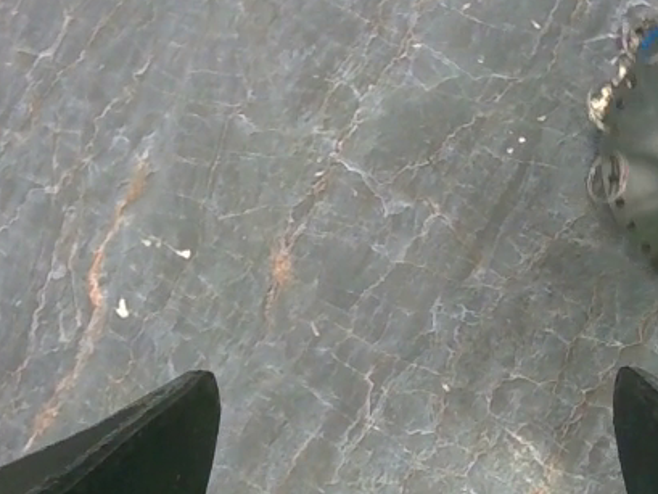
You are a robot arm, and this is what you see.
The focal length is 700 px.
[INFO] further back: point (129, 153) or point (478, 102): Point (129, 153).
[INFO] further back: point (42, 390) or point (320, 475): Point (42, 390).
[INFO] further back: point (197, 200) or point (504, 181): Point (197, 200).
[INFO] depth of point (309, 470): 13.4 inches.
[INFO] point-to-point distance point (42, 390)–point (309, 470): 6.5 inches.
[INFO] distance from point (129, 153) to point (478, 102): 7.7 inches.
